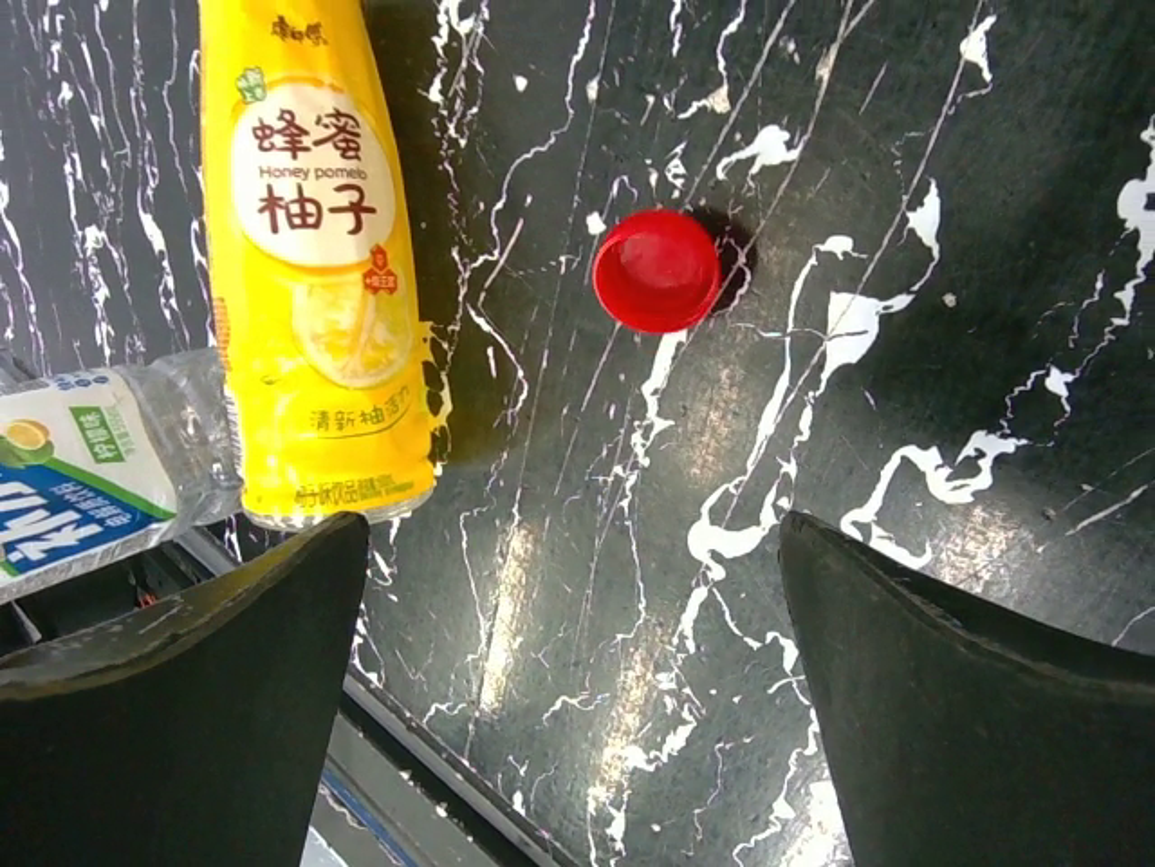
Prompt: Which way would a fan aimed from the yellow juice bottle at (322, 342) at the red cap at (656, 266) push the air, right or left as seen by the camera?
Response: right

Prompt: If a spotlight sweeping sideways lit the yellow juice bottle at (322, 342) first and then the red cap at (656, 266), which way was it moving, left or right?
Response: right

